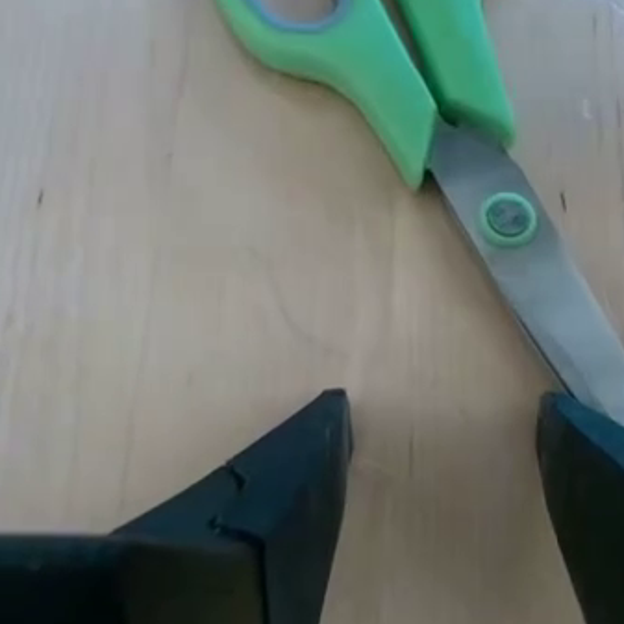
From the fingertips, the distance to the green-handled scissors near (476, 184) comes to 4.6 cm.
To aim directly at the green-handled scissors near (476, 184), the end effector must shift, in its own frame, up.
